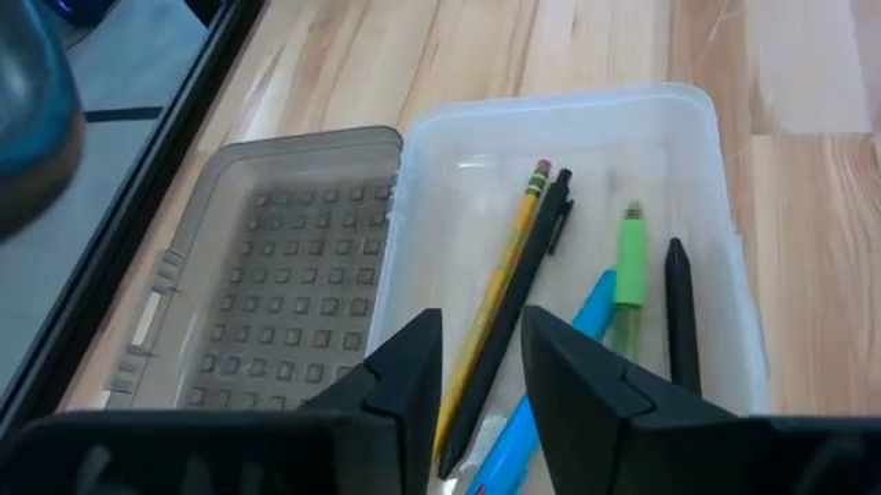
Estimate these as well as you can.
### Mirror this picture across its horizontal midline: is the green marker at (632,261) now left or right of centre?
right

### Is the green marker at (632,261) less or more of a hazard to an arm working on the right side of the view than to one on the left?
more

